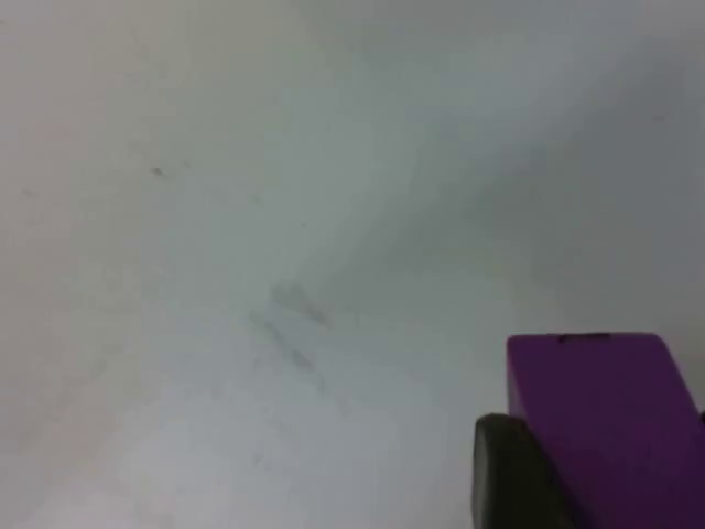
So how far away from us is the spot at x=600, y=424 in this picture (centimeters)? Just the number.
11.4

Depth of the surface at x=495, y=429 from the viewer (centimeters)? Just the number.
10.9

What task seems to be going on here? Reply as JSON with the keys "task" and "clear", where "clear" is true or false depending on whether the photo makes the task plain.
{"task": "unknown; only the gripper and a mostly bare, smudged surface can be seen", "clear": false}

Camera distance of the surface at x=262, y=266 (centimeters)? Just the number.
18.8

camera to the surface at x=345, y=105 distance pls
I need it in centimeters. Just the number.
18.5

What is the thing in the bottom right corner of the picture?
Probably part of the gripper

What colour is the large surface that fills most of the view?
The surface is a pale grey or off-white.

